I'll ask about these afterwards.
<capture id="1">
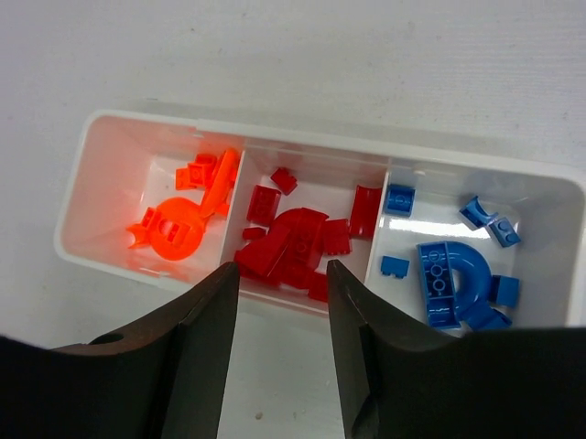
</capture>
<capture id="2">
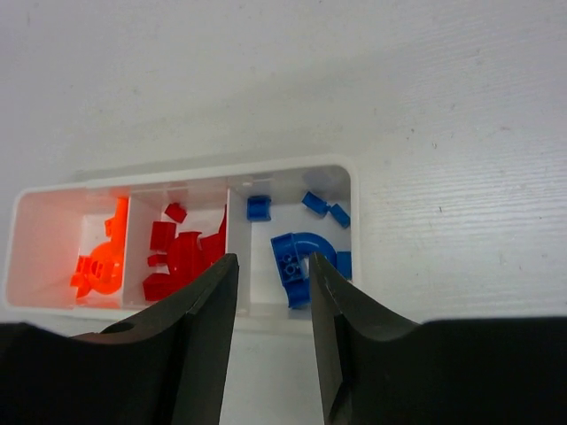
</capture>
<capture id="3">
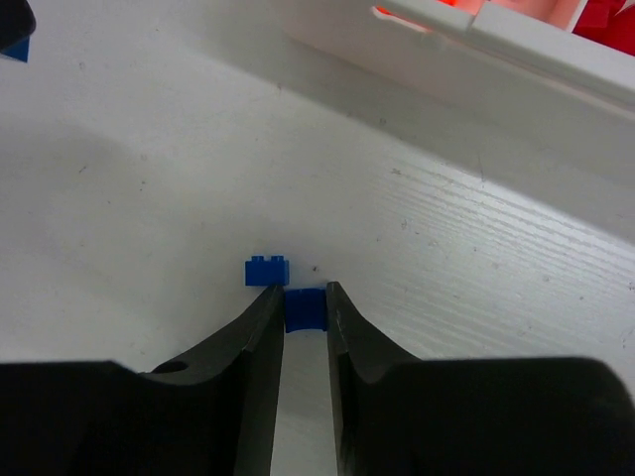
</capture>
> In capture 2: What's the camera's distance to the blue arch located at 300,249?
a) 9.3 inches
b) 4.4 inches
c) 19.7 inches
a
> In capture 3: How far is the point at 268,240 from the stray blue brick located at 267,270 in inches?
0.5 inches
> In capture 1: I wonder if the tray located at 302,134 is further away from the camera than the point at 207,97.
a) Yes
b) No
b
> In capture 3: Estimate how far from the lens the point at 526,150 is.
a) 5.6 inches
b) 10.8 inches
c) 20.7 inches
a
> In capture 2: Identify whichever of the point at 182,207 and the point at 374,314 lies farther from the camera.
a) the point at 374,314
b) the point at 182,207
b
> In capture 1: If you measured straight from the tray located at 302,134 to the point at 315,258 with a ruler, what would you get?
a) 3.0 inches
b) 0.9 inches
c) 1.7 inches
a
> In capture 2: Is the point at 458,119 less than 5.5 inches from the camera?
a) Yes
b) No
b
